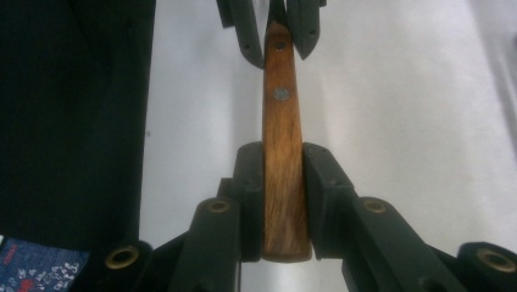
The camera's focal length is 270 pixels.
Question: Give your best guess for how wide the wooden handle is. (in inches) Just the number.
Answer: 0.5

Question: Depth to the wooden handle, please. (in inches) Just the number.
Answer: 2.9

